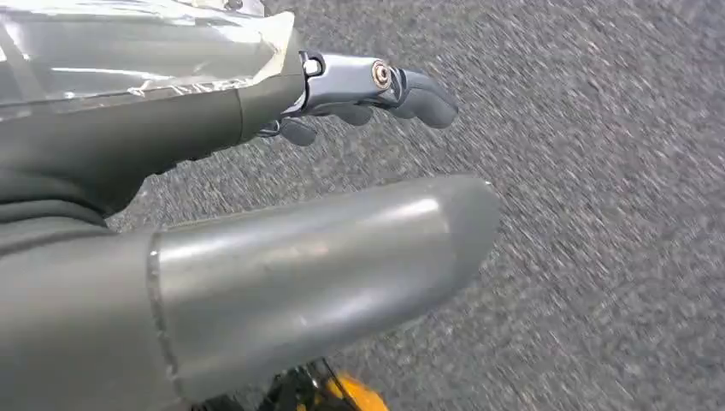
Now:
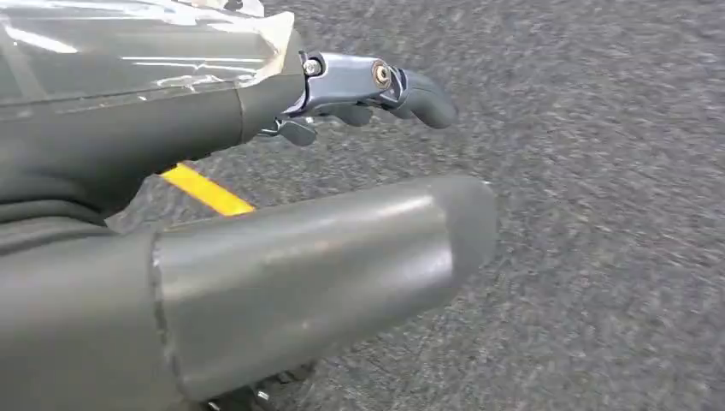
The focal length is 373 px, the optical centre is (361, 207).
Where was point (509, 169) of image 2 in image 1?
[603, 259]
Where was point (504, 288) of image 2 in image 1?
[547, 379]
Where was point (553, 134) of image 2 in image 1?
[671, 241]
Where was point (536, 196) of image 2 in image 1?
[622, 300]
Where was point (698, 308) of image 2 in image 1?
out of view
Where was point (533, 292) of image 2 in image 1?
[576, 396]
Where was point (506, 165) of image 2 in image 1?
[602, 254]
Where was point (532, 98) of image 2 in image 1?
[663, 192]
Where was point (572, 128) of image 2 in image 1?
[697, 242]
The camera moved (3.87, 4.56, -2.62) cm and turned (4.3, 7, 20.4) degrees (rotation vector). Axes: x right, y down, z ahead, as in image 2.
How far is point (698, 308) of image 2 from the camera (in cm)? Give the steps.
Match in image 1: out of view, so can't triangulate
Estimated depth ≈ 39.7 cm
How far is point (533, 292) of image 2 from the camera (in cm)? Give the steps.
Match in image 1: (576, 396)
Lens distortion: small
Corrected for the turn = (576, 396) rotated by (-4.3, -7, -20.4) degrees = (579, 340)
Parallax in y = 340 − 292 = 48 px
Pixels from centre = 340 − 207 = 133 px
Depth = (focal length × move down − pixels from centre × move ahead) / parallax = (373 × 4.56 − 133 × (-2.62)) / 48 = (1700.88 − (-348.46)) / 48 = 2049.34 / 48 = 42.7 cm
